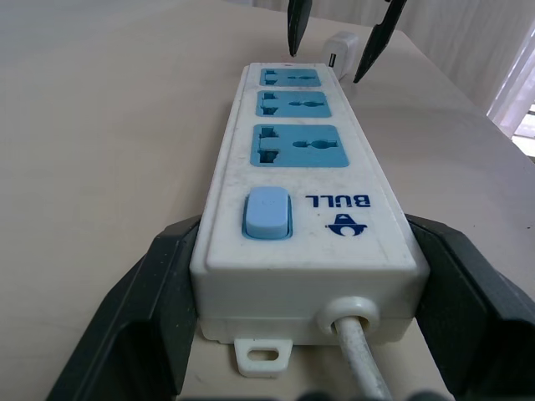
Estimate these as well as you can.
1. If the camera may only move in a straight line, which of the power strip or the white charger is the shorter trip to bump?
The power strip.
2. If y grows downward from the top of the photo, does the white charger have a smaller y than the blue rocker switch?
Yes.
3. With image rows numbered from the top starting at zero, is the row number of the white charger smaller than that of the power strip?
Yes.
